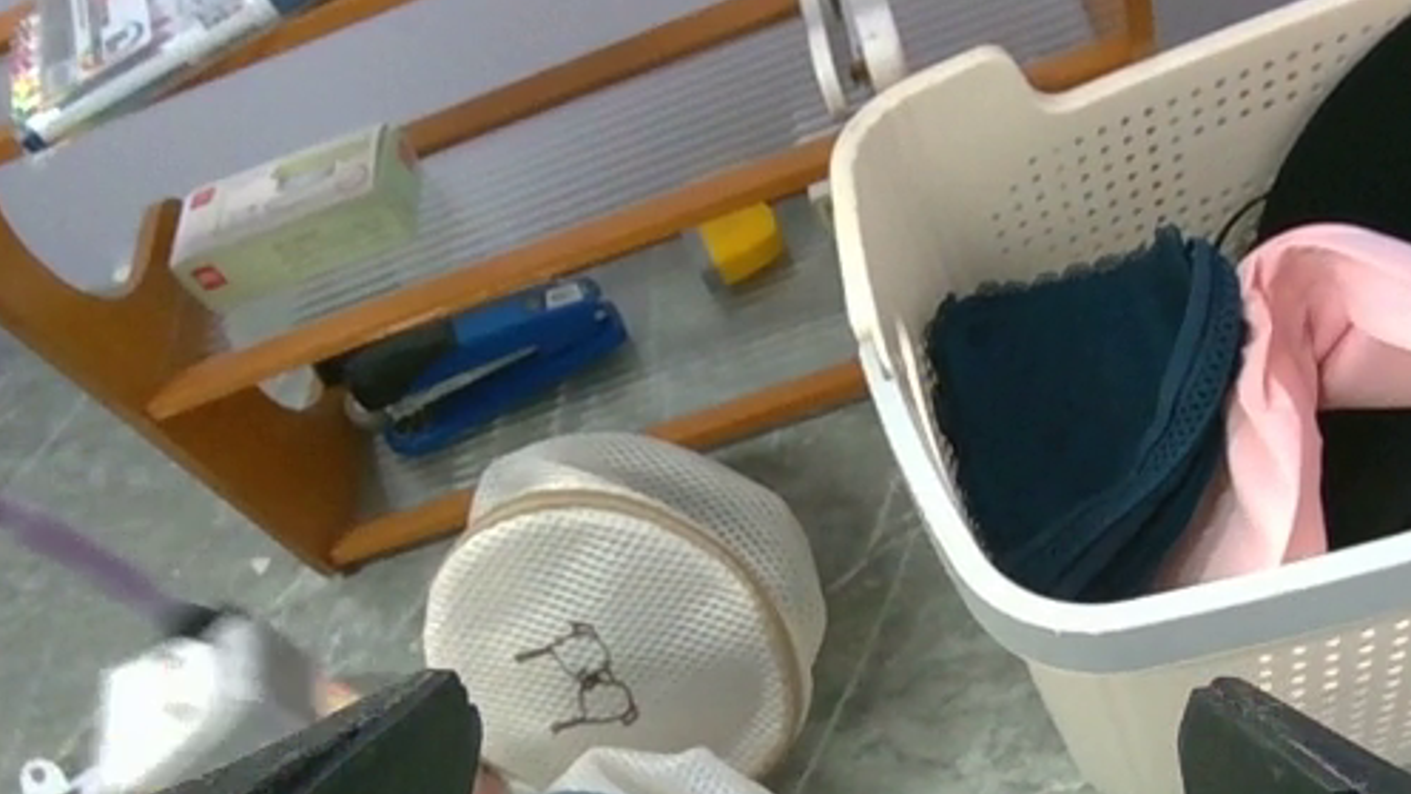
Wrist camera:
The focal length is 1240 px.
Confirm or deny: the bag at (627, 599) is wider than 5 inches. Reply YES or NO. YES
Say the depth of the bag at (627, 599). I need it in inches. The bag at (627, 599) lies at roughly 19 inches from the camera.
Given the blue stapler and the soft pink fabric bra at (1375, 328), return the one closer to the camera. Between the soft pink fabric bra at (1375, 328) and the blue stapler, the nearer to the camera turns out to be the soft pink fabric bra.
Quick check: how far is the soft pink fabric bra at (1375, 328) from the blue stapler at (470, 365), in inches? Straight-line distance, the soft pink fabric bra at (1375, 328) to the blue stapler at (470, 365): 19 inches.
